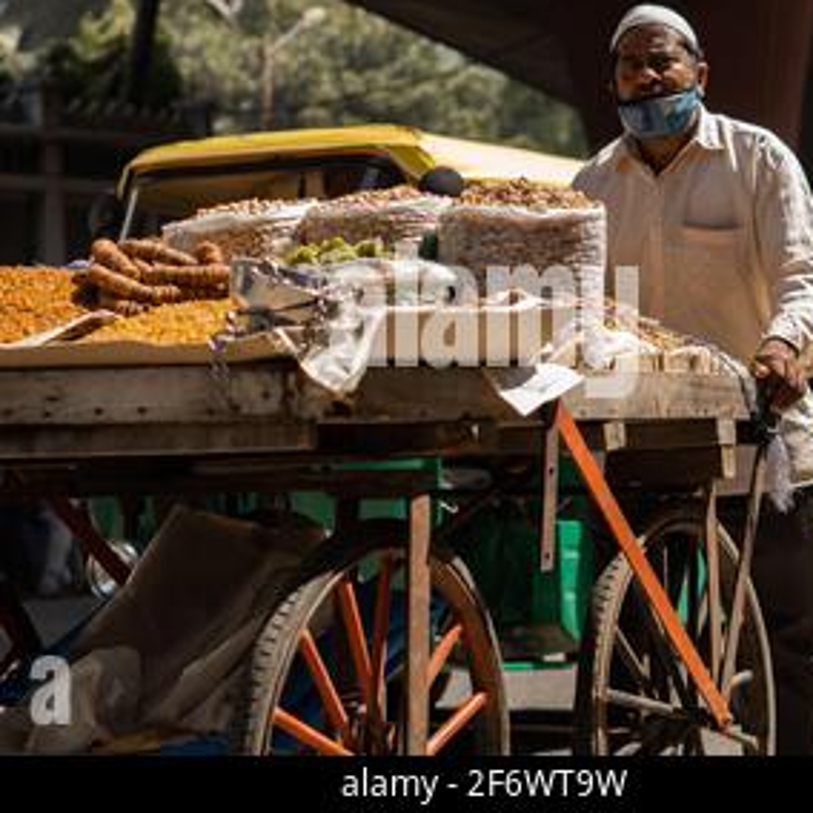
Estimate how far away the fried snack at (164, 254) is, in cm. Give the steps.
Edge pixels: (121, 248), (194, 255)
True size: about 15.1 cm
Size in pixels = sqrt((194 - 121)^2 + (255 - 248)^2) = 73 px
Focal length: about 2560 px
Distance = focal length * true size / size in pixels = 2560 * 15.1 / 73 = 529.5 cm
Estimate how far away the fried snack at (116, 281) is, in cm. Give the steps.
Edge pixels: (83, 277), (143, 296)
True size: about 12.4 cm
Size in pixels = sqrt((143 - 83)^2 + (296 - 277)^2) = 63 px
Distance = focal length * true size / size in pixels = 2560 * 12.4 / 63 = 503.9 cm
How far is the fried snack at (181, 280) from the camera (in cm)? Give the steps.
Edge pixels: (144, 281), (231, 280)
True size: about 17.5 cm
Size in pixels = sqrt((231 - 144)^2 + (281 - 280)^2) = 87 px
Distance = focal length * true size / size in pixels = 2560 * 17.5 / 87 = 514.9 cm
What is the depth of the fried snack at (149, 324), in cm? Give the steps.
Edge pixels: (83, 338), (224, 327)
True size: about 26.3 cm
Size in pixels = sqrt((224 - 83)^2 + (338 - 327)^2) = 141 px
Distance = focal length * true size / size in pixels = 2560 * 26.3 / 141 = 477.5 cm
